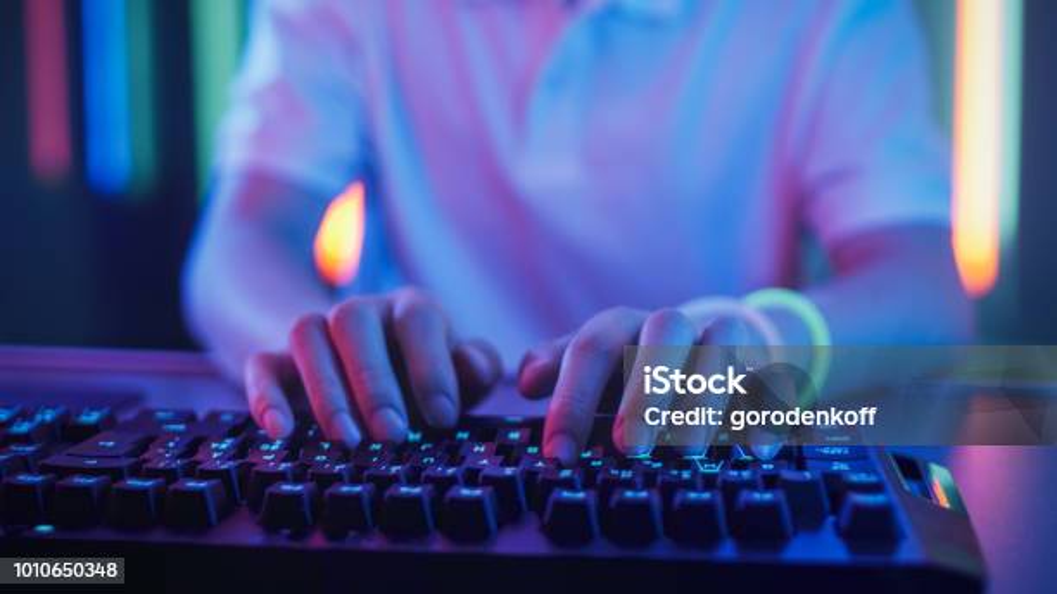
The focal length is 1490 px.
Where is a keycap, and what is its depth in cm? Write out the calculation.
Location: (90, 467)
Edges: (40, 465), (139, 467)
Size in pixels = √((139 − 40)² + (467 − 465)²) = 99 px
True size ≈ 3.2 cm
Depth = focal length × true size / size in pixels = 1490 × 3.2 / 99 = 48.2 cm
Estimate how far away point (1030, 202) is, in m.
0.642
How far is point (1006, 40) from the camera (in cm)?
65.1
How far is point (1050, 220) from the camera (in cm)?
64.0
